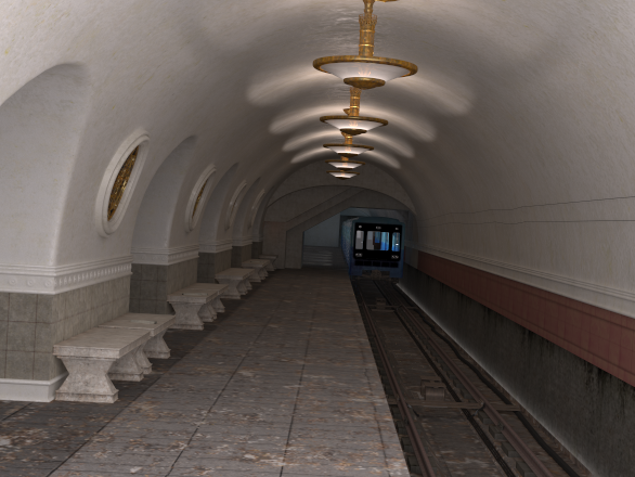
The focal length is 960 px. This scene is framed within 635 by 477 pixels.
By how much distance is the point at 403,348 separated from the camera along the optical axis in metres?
23.0

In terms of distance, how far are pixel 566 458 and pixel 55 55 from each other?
8.28m

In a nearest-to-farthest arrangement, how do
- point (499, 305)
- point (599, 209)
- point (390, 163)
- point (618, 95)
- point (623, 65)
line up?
point (623, 65) < point (618, 95) < point (599, 209) < point (499, 305) < point (390, 163)

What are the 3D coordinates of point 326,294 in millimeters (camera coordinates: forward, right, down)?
(23647, 230, 1372)

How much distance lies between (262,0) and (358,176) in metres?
24.3

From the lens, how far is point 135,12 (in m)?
7.34

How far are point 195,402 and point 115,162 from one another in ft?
8.52

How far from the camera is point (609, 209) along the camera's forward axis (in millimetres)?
10199

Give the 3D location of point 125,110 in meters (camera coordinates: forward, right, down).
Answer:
(9.25, -1.84, -1.23)

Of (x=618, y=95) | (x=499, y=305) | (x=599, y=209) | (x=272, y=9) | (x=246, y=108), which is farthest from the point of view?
(x=499, y=305)

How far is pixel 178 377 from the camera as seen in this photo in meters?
10.4

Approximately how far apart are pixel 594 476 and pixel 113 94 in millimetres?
6762

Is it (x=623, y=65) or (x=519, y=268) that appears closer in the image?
(x=623, y=65)

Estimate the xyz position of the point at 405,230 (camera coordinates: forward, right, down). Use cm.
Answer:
(3986, 368, -34)

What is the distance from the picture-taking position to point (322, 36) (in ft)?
37.2

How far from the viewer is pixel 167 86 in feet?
32.7

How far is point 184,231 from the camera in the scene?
16.2 metres

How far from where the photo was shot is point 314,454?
23.9 ft

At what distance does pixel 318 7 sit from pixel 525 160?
4673 mm

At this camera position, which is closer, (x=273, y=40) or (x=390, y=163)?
(x=273, y=40)

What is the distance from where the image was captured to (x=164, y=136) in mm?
11534

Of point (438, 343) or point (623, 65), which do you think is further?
point (438, 343)

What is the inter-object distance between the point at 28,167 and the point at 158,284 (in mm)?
6309
